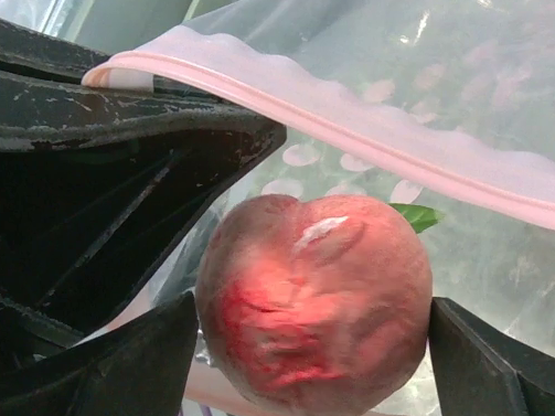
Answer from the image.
(1) Would swinging the camera left bring the bag at (526, 130) closer to the middle of the image?
Solution: no
(2) If a marble started at the bag at (526, 130) and rolled straight toward the left edge of the photo, would it cross the photo's centre line?
Solution: yes
